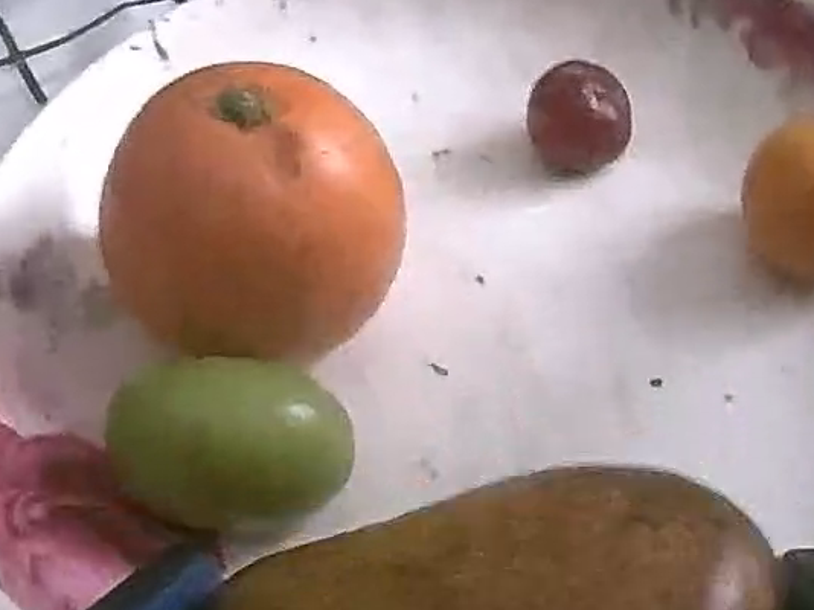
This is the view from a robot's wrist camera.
**If a detector's box slid from the green fruit near (232,441) onto the small orange fruit near (791,197) by mistake, did it slide left or right?**
right

**Pick the item nearer the photo's left edge: the small red fruit near (578,118) or the small orange fruit near (791,197)?**
the small red fruit

**Does the green fruit near (232,441) sit sideways between the small red fruit near (578,118) and the image's left edge?**
yes

**If a banner gradually covered the image from the bottom up, which of the green fruit near (232,441) or the small red fruit near (578,118) would be hidden first?**
the green fruit

**Viewing this photo on a small screen that starts at the top and scrolls down, which of the small orange fruit near (791,197) or the green fruit near (232,441) comes into view first?**
the small orange fruit

